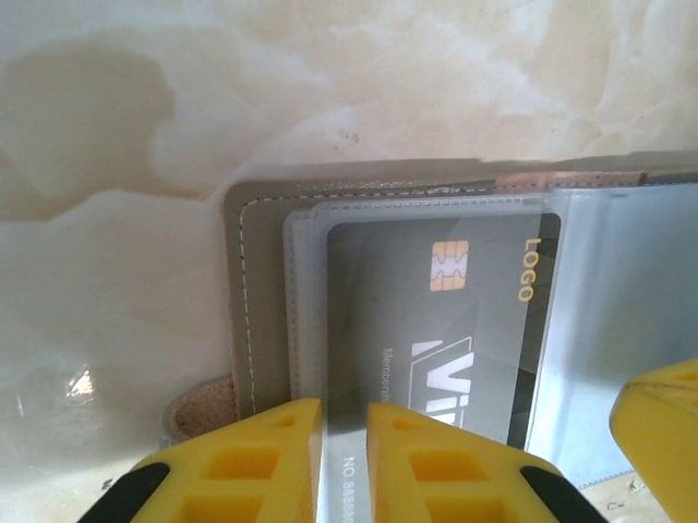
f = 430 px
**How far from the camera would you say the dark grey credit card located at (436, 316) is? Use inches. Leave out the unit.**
3.9

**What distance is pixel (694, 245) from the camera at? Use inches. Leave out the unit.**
4.9

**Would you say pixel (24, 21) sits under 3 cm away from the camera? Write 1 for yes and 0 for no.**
0

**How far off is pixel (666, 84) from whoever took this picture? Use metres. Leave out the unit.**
0.106

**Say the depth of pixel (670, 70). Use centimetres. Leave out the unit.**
10.5

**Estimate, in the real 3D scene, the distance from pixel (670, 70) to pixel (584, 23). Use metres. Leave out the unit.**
0.031

